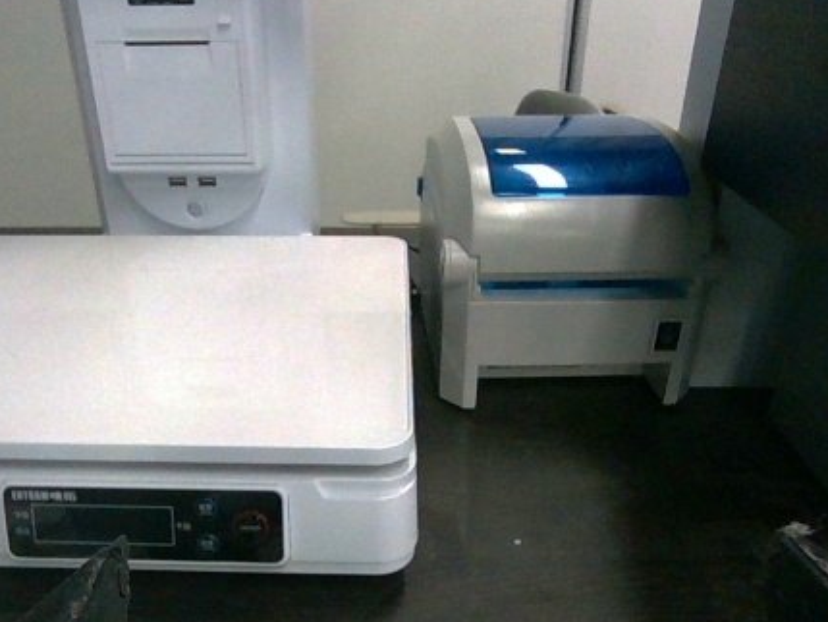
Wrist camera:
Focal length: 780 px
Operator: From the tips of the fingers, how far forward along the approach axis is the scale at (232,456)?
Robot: 0.213 metres
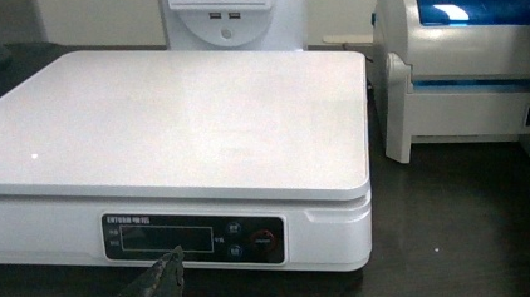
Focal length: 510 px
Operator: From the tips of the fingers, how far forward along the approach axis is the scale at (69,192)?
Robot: 0.214 metres
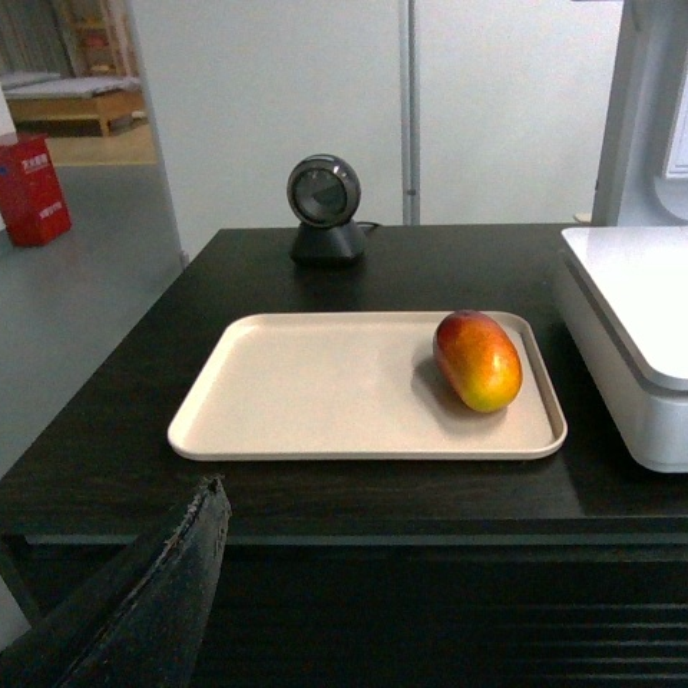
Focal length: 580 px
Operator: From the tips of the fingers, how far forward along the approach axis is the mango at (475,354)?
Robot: 0.307 metres
